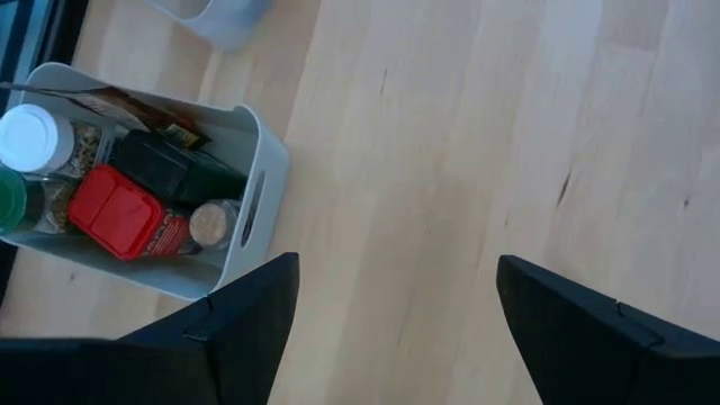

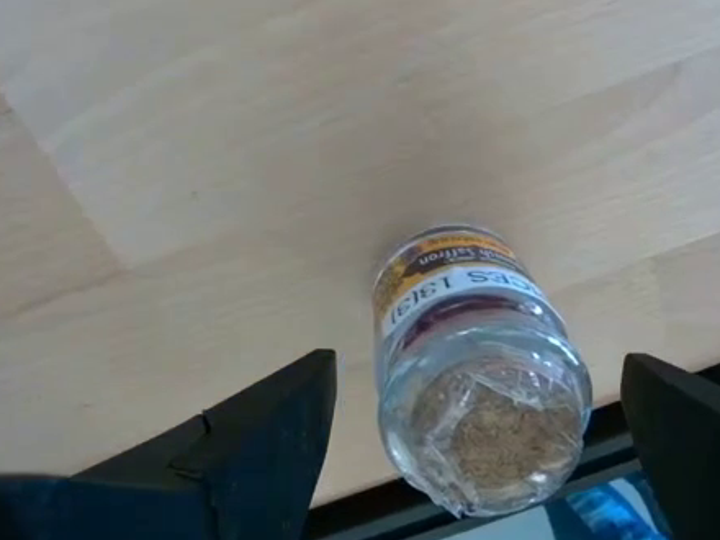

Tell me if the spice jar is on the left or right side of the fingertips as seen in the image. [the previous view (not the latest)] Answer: Left
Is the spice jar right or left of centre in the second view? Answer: Right
